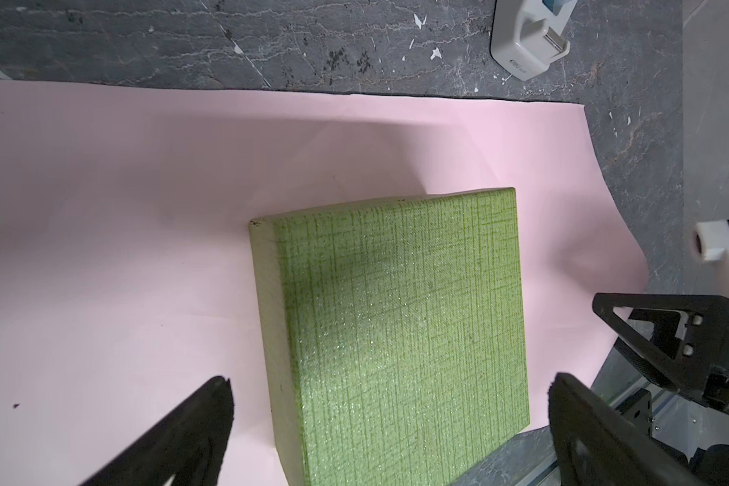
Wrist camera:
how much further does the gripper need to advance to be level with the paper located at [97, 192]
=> 7.3 cm
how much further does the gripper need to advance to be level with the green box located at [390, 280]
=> 4.9 cm
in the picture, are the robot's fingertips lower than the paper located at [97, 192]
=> Yes
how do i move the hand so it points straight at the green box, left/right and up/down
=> Right by 0.1 cm, then up by 0.2 cm
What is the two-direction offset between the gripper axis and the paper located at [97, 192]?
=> Left by 12.9 cm, then up by 3.0 cm
